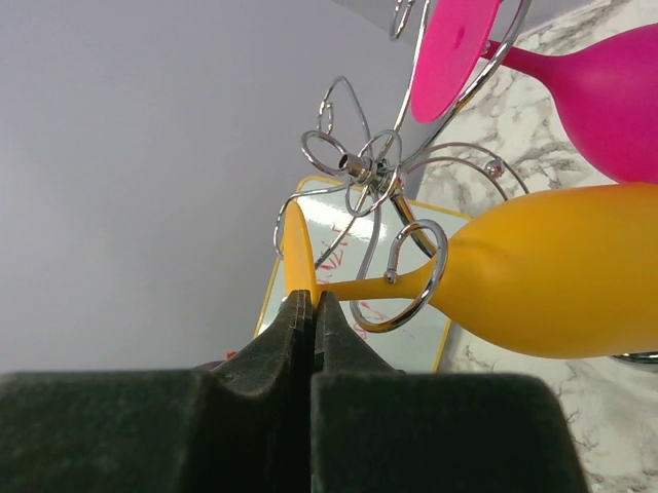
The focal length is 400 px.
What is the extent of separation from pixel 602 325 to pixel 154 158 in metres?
0.666

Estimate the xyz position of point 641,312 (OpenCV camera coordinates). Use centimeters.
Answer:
(11.1, 2.3, 14.3)

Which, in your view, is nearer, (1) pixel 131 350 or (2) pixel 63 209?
(2) pixel 63 209

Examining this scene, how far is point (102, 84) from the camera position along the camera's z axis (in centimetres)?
61.5

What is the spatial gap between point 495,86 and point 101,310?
751 millimetres

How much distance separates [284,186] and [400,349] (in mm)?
358

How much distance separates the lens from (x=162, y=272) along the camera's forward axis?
0.687m

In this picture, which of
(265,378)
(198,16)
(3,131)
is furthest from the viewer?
(198,16)

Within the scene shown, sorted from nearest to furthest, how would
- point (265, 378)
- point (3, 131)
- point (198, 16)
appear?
point (265, 378) → point (3, 131) → point (198, 16)

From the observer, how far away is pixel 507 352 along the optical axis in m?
0.506

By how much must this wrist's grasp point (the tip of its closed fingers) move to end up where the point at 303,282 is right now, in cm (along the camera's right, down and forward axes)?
(-0.5, -0.7, 0.3)

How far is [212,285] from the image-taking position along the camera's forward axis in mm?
722

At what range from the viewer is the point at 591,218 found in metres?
0.149

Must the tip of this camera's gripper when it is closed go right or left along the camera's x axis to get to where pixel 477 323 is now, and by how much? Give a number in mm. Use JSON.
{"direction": "right", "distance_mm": 66}

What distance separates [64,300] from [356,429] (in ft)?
2.451

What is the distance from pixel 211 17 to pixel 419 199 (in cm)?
47.9

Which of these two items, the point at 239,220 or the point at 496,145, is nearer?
the point at 496,145

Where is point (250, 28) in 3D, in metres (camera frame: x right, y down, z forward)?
(-0.140, -0.378, 0.682)

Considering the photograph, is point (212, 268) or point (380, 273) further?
point (212, 268)

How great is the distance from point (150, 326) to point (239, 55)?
488mm

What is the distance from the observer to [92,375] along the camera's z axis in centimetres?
3.3

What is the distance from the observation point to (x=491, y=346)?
52.9 cm

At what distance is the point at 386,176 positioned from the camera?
24.3 centimetres

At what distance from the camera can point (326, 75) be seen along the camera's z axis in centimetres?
74.3

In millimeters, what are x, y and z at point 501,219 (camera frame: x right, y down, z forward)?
(69, -12, 164)

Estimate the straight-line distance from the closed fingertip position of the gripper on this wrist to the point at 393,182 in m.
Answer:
0.119

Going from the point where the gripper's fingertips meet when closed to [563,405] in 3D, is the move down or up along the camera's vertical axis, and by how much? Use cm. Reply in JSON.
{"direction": "down", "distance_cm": 14.6}
